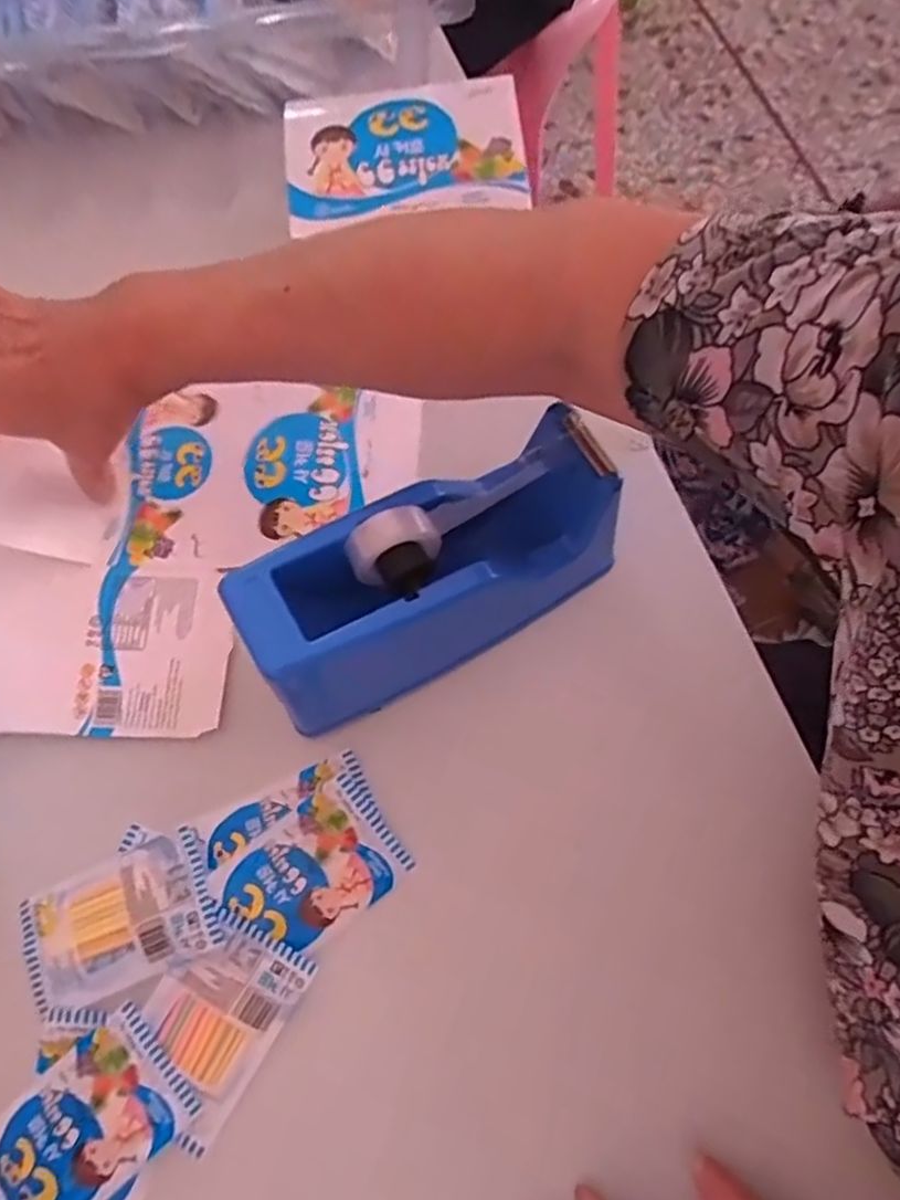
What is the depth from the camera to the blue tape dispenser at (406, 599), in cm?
37.8
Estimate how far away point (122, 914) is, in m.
0.368
